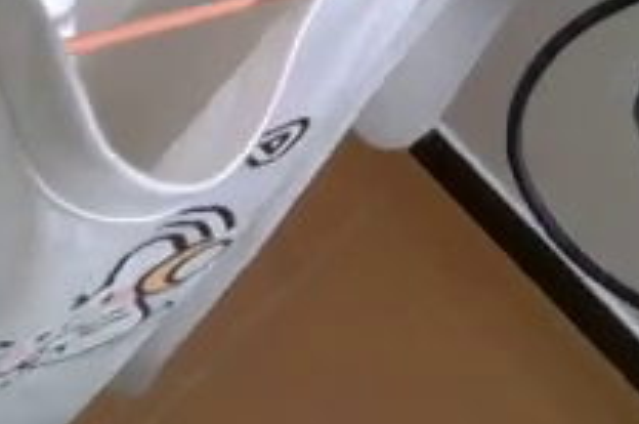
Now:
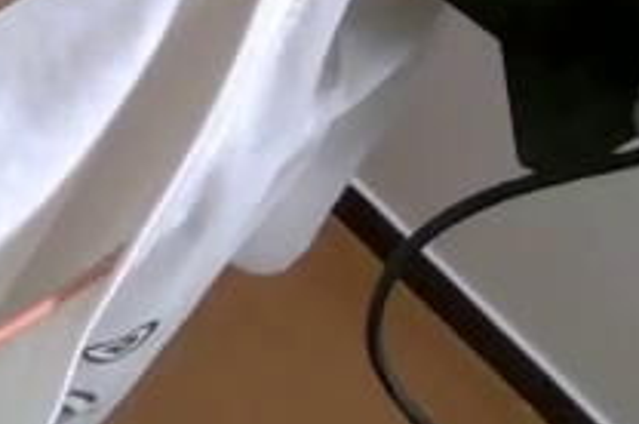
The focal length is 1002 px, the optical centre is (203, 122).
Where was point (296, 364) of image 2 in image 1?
[386, 312]
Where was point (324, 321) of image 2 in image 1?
[415, 272]
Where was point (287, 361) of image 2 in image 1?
[377, 308]
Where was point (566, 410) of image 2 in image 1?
out of view
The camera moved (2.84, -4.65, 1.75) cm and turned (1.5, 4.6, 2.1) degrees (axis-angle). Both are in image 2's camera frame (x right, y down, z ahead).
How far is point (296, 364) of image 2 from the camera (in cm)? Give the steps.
Match in image 1: (386, 312)
Lens distortion: small
Without the rotation = (386, 312) rotated by (-1.5, -4.6, -2.1) degrees = (312, 332)
Parallax in y = 332 - 364 = -32 px
Pixels from centre = 332 - 122 = 210 px
Depth = (focal length * move down - pixels from centre * move ahead) / parallax = (1002 * (-4.65) - 210 * 1.75) / (-32) = (-4659.3 - 367.5) / (-32) = -5026.8 / (-32) = 157.1 cm
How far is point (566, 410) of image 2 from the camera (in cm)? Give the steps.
Match in image 1: out of view, so can't triangulate
Estimated depth ≈ 167.3 cm
